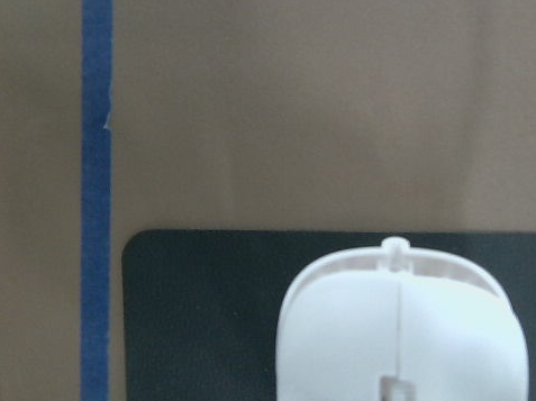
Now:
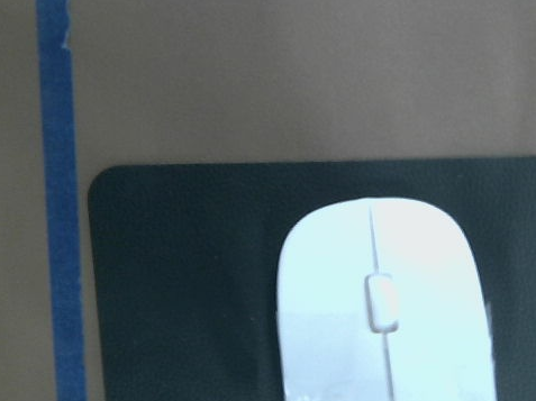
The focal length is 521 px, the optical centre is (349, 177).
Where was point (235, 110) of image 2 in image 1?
[256, 186]
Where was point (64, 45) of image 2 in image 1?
[105, 126]
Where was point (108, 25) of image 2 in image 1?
[146, 109]
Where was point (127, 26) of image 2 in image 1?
[163, 110]
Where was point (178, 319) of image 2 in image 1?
[197, 371]
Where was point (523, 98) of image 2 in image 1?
[509, 182]
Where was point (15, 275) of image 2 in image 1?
[49, 329]
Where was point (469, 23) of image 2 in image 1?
[464, 116]
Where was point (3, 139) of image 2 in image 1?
[46, 207]
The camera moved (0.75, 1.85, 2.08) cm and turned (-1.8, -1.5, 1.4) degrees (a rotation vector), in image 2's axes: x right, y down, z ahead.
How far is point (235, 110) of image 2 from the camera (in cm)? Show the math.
Same point in image 1: (256, 186)
Lens distortion: small
Corrected for the turn = (256, 186) rotated by (1.8, 1.5, -1.4) degrees = (270, 172)
Disparity in y = 172 - 110 = 62 px
Pixels from centre = 172 - 177 = -5 px
Depth = (focal length * move down - pixels from centre * move ahead) / disparity = (521 * 1.85 - (-5) * 2.08) / 62 = (963.85 - (-10.4)) / 62 = 974.25 / 62 = 15.7 cm
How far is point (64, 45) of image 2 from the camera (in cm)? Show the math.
Same point in image 1: (105, 126)
Lens distortion: small
Corrected for the turn = (105, 126) rotated by (1.8, 1.5, -1.4) degrees = (119, 116)
Disparity in y = 116 - 45 = 71 px
Pixels from centre = 116 - 177 = -61 px
Depth = (focal length * move down - pixels from centre * move ahead) / disparity = (521 * 1.85 - (-61) * 2.08) / 71 = (963.85 - (-126.88)) / 71 = 1090.73 / 71 = 15.4 cm
